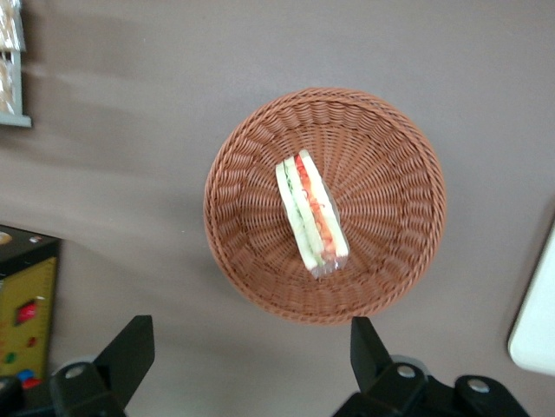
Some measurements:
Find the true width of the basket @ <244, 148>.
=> 11.4 inches
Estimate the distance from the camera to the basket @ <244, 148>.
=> 16.2 inches
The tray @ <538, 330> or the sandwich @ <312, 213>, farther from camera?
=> The tray
